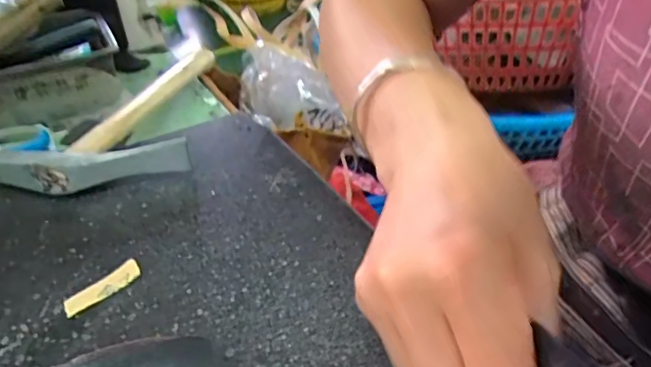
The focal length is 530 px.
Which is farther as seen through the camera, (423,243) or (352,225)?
(352,225)

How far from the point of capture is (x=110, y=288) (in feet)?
0.873

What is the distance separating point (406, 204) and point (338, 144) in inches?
14.20

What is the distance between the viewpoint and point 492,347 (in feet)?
0.487

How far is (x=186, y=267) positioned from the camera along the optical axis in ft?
0.907

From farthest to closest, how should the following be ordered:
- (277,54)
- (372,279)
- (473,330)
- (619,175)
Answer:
(277,54)
(619,175)
(372,279)
(473,330)

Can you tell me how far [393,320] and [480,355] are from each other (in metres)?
0.030

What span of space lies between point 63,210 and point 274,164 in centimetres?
13.3

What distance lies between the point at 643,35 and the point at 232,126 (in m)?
0.268

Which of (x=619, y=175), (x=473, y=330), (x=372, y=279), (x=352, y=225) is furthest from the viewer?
(x=352, y=225)

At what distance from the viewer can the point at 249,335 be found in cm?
24.2

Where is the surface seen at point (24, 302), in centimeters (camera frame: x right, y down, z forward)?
(-15.1, 5.9, 26.3)

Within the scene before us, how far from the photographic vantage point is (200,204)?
32.0cm

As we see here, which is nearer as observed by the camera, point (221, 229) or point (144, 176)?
point (221, 229)

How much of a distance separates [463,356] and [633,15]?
165mm

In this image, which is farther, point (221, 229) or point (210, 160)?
point (210, 160)

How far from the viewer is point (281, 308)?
0.255 m

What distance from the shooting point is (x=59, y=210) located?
1.052 feet

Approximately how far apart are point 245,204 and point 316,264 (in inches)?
2.65

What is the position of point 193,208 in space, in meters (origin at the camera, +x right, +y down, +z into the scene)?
(-0.079, 0.015, 0.316)

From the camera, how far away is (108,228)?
305mm

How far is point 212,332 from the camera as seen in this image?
245mm

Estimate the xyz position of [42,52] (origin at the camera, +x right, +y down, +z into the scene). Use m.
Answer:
(-0.236, -0.109, 0.438)
